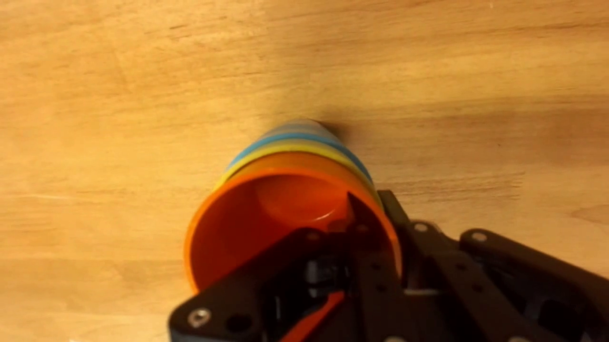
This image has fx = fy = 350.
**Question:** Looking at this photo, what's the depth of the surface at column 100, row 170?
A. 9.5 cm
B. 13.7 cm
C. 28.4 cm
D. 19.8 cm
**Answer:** C. 28.4 cm

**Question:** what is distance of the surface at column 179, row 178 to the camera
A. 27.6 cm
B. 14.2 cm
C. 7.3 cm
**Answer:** A. 27.6 cm

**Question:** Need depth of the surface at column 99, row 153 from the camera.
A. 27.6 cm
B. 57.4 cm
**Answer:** A. 27.6 cm

